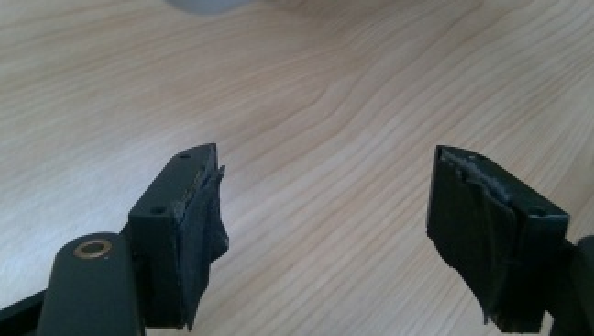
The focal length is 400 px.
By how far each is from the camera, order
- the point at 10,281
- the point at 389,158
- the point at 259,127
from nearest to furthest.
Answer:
the point at 10,281 < the point at 259,127 < the point at 389,158

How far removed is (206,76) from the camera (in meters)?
0.182

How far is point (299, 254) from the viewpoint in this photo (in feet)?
0.546

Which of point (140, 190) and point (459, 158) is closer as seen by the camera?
point (459, 158)

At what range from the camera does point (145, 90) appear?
0.554 feet

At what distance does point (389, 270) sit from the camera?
179 millimetres

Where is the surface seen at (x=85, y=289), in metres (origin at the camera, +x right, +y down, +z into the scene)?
(-0.032, 0.018, 0.059)

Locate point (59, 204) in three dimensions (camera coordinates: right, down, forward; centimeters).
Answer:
(-8.6, 1.3, 14.1)

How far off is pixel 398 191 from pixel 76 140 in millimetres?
144

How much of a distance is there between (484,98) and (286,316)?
7.07 inches

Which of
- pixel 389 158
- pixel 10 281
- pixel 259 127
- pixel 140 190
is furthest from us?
pixel 389 158

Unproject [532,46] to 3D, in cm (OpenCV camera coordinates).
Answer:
(16.6, -8.5, 28.3)

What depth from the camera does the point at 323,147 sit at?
19.0 centimetres

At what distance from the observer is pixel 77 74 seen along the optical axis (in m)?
0.161

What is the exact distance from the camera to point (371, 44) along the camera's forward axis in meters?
0.227

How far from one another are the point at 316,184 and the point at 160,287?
11.5cm

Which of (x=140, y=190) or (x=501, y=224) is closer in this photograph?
(x=501, y=224)

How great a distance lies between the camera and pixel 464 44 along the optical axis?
257 millimetres

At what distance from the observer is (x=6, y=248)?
0.427ft

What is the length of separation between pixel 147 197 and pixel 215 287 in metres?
0.083

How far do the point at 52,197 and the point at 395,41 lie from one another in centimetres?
19.3

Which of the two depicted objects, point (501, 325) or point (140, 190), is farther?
point (140, 190)

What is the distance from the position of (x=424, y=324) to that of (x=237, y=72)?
142 millimetres
